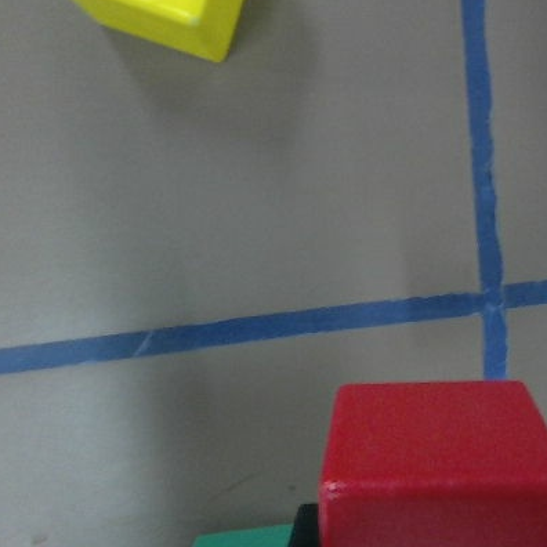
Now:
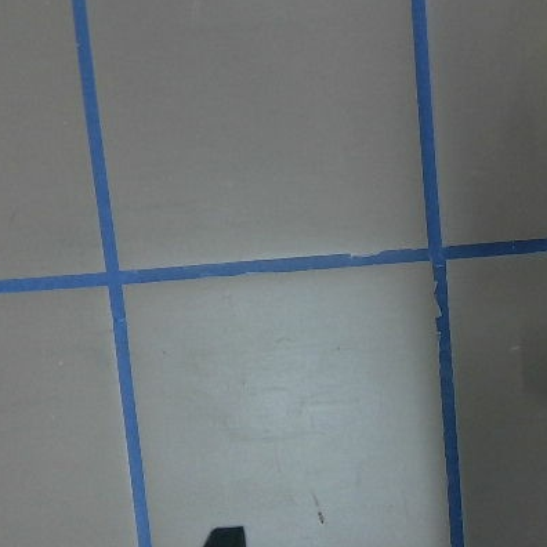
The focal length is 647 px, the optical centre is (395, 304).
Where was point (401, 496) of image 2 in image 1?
out of view
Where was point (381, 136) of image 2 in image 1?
out of view
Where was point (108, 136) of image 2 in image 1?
out of view
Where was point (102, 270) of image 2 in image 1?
out of view
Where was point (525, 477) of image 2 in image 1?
out of view
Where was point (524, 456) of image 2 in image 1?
out of view
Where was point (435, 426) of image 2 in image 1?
out of view
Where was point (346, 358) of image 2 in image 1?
out of view
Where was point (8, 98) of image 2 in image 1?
out of view
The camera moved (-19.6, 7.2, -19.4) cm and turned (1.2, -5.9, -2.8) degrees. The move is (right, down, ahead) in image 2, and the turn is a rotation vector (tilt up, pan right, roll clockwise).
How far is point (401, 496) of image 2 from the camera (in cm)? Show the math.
In image 1: out of view, so can't triangulate
Estimated depth ≈ 49.9 cm
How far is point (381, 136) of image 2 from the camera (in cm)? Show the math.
In image 1: out of view, so can't triangulate
Estimated depth ≈ 45.4 cm
